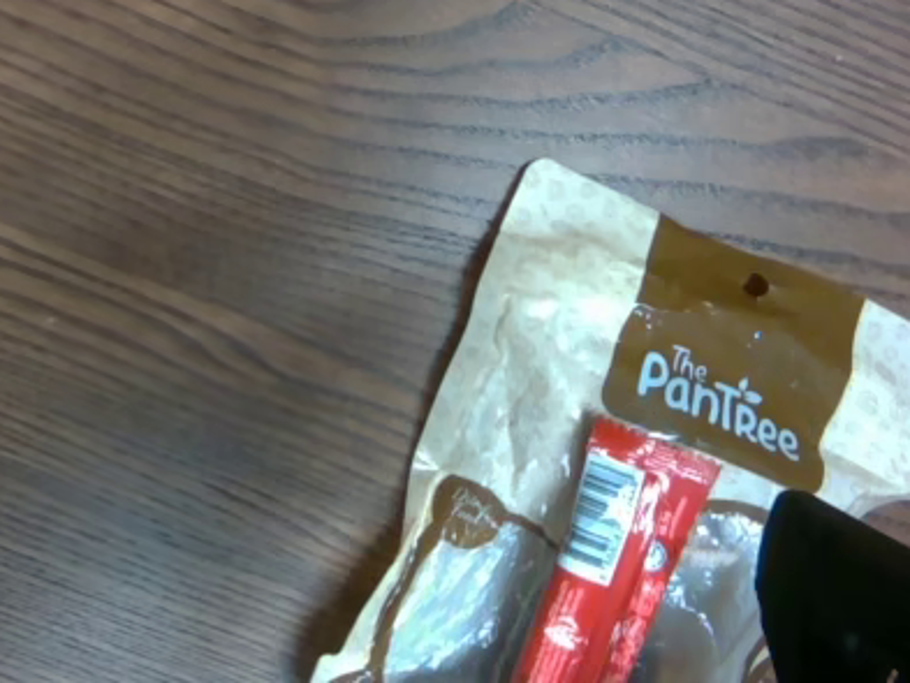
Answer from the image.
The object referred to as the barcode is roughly 3.3 cm long.
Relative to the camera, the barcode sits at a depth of 21.0 cm.
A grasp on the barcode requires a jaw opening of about 1.6 cm.
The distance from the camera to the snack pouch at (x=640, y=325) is 21.9 cm.
